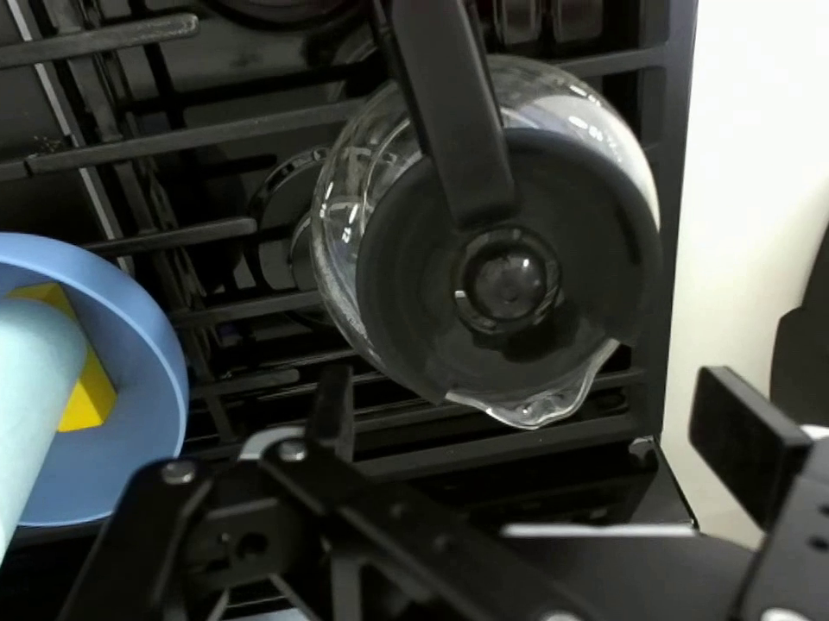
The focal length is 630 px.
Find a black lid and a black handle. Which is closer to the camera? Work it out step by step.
Black lid: pixel (584, 216), depth ~ 21.5 cm
Black handle: pixel (426, 28), depth ~ 18.9 cm
Compare the depths: 18.9 < 21.5
Answer: black handle
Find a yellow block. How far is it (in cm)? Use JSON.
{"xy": [92, 399], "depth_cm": 36.2}
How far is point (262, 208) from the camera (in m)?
0.387
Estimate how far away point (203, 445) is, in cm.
43.6
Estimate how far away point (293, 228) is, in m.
0.397
